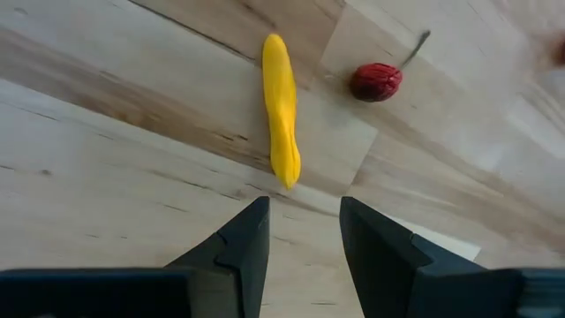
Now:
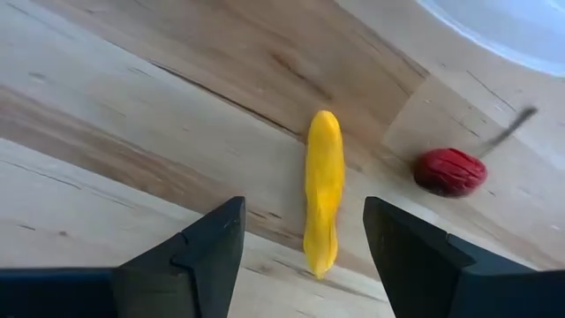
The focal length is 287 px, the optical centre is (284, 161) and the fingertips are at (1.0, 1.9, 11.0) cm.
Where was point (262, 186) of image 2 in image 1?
[228, 109]
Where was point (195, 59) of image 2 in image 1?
out of view
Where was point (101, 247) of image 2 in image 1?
[83, 185]
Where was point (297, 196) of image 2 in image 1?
[259, 117]
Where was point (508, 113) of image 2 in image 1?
[410, 36]
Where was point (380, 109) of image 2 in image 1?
[316, 36]
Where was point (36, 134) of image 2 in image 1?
[21, 68]
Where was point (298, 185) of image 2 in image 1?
[259, 106]
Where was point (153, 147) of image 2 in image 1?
[130, 76]
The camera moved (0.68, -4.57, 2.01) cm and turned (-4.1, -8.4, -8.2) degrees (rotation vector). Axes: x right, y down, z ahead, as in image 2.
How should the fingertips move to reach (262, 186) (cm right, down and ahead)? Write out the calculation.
In image 1: (228, 109)
Lens distortion: small
With the camera's turn undone = (228, 109) rotated by (4.1, 8.4, 8.2) degrees = (279, 84)
Parallax in y = 84 - 186 = -102 px
Pixels from centre = 84 - 161 = -77 px
Depth = (focal length * move down - pixels from centre * move ahead) / parallax = (287 * (-4.57) - (-77) * 2.01) / (-102) = (-1311.59 - (-154.77)) / (-102) = -1156.82 / (-102) = 11.3 cm
Right of the camera = (x - centre x) * depth / focal length = (262 - 284) * 11.3 / 287 = -0.9 cm
Down from the camera = (y - centre y) * depth / focal length = (186 - 161) * 11.3 / 287 = 1.0 cm
From the fingertips = (right, down, depth) - fingertips = (-0.9, 1.0, 11.3) - (1.0, 1.9, 11.0) = (-1.9, -0.9, 0.3) cm
Is that point where the fingertips would close? maybe
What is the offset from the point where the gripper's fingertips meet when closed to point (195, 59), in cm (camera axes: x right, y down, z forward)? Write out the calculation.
In image 1: out of view, so can't triangulate
Estimated depth: about 9.1 cm
Right of the camera = (x - centre x) * depth / focal length = (195 - 284) * 9.1 / 287 = -2.8 cm
Down from the camera = (y - centre y) * depth / focal length = (59 - 161) * 9.1 / 287 = -3.2 cm
From the fingertips = (right, down, depth) - fingertips = (-2.8, -3.2, 9.1) - (1.0, 1.9, 11.0) = (-3.8, -5.1, -1.9) cm
Is that point where the fingertips would close? no
